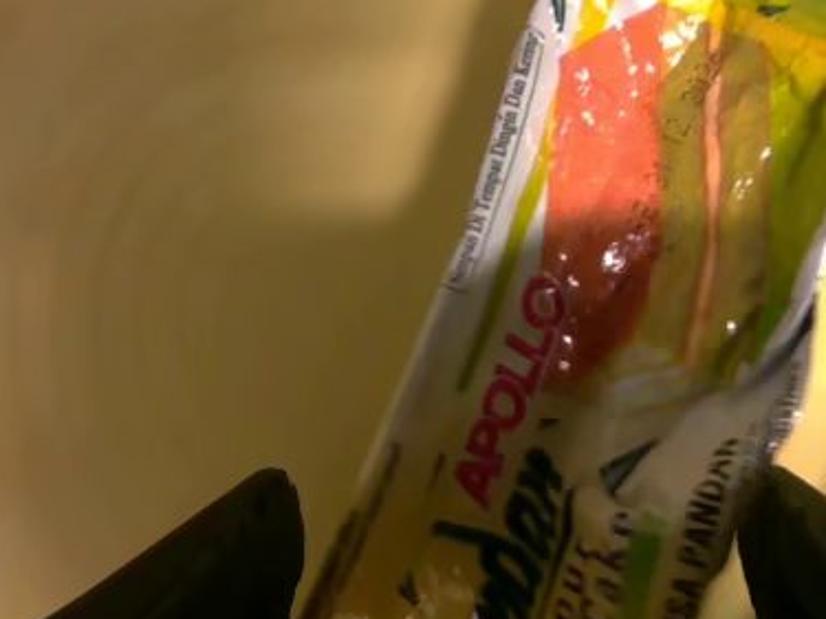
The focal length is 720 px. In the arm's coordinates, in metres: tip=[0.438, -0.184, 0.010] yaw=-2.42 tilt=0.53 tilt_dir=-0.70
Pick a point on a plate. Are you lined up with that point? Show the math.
Plate: pixel (159, 53)
Spot straight below the gripper: (506, 505)
Error right in the picture ≈ -0.057 m
Error up in the picture ≈ 0.066 m
Picture right, in the arm's axes = (cos(yaw), sin(yaw)) = (cos(-2.42), sin(-2.42)) = (-0.751, -0.661)
Picture up, in the arm's axes = (-sin(yaw), cos(yaw)) = (0.661, -0.751)
Move = error right * picture right + error up * picture up = -0.057 * (-0.751, -0.661) + 0.066 * (0.661, -0.751) = (0.086, -0.012) m
Goal = tip + move = (0.438, -0.184) + (0.086, -0.012) = (0.524, -0.196) m
Length of the move = sqrt(0.086^2 + (-0.012)^2) = 0.087 m
Lined up (within 0.02 m)? 0.087 >= 0.02, so no
